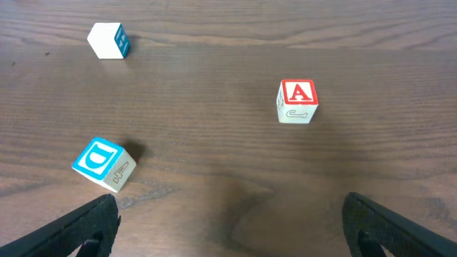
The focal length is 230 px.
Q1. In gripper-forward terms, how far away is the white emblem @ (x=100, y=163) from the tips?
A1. ~7.4 cm.

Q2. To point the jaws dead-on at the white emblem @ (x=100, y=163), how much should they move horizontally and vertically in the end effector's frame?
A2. Left by 9.5 cm; down by 2.6 cm.

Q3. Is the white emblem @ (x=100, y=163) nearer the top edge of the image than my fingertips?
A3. Yes.

